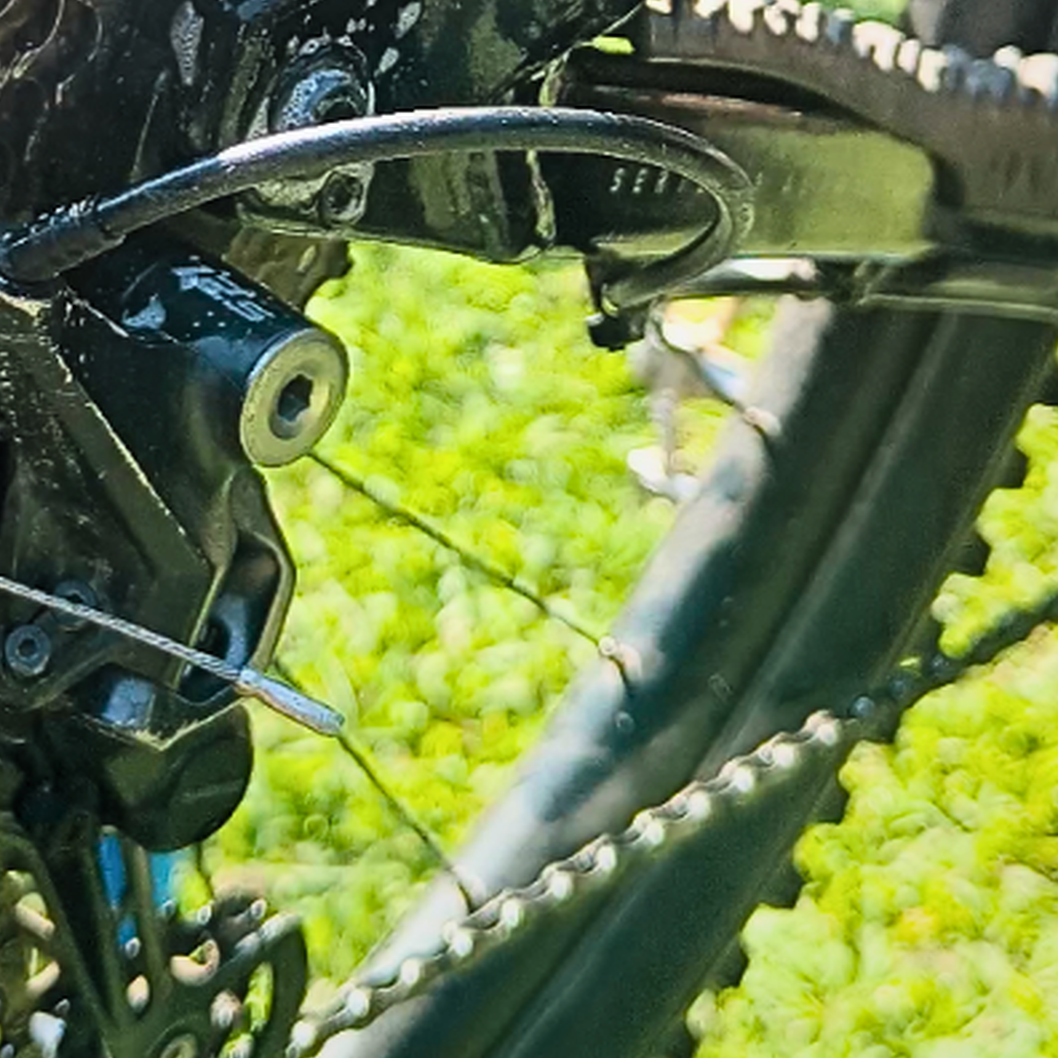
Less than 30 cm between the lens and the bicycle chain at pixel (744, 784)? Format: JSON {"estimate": false}
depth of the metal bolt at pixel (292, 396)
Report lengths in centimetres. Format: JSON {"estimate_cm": 45.7}
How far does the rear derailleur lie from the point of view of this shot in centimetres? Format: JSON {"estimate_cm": 46.9}
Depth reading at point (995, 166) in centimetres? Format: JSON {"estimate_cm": 59.1}
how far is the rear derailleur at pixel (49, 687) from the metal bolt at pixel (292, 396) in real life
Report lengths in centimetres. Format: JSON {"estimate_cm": 5.2}
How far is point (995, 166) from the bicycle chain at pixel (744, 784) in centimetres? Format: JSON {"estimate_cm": 10.8}
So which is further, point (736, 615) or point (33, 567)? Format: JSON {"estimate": "point (736, 615)"}
